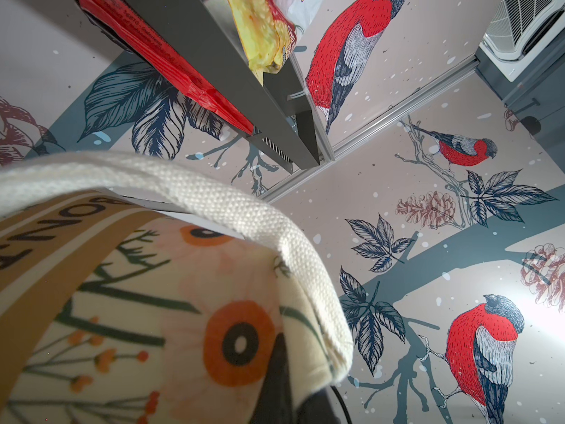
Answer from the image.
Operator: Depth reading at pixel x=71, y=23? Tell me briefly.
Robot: I'd say 10.3 in.
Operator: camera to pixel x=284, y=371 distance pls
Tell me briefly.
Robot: 2.9 in.
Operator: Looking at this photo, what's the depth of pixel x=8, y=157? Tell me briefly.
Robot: It's 13.7 in away.
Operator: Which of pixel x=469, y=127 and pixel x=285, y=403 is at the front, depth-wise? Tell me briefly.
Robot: pixel x=285, y=403
